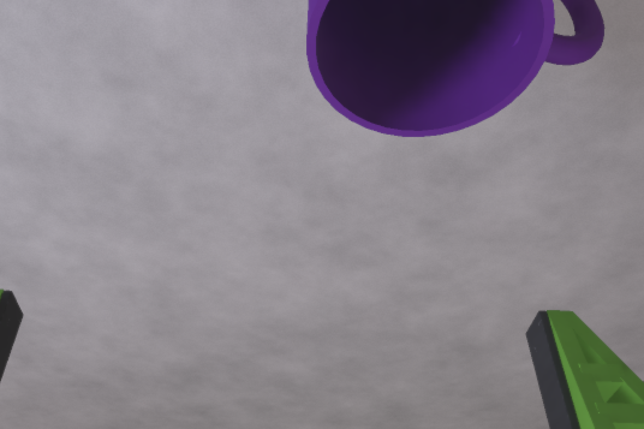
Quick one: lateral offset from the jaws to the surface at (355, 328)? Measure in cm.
Right: 5.3 cm
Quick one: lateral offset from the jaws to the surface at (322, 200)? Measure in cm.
Right: 2.0 cm
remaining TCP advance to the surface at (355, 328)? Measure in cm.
22.1 cm
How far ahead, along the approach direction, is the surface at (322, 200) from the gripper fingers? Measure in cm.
22.0 cm
